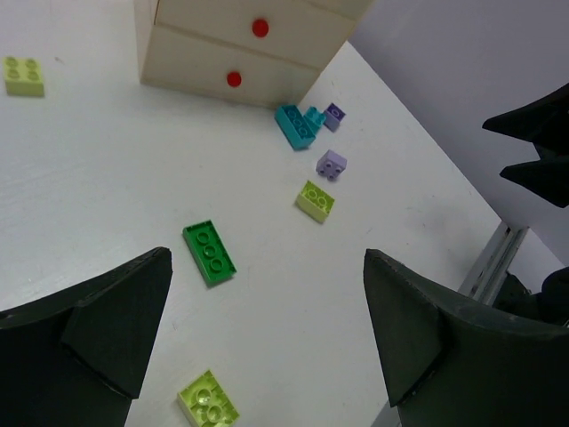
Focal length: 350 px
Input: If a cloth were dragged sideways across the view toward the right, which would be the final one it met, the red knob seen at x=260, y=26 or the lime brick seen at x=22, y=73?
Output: The red knob
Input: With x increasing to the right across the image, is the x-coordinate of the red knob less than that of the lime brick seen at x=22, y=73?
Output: No
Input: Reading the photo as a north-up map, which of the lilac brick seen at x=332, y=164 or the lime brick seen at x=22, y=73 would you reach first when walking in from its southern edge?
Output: The lilac brick
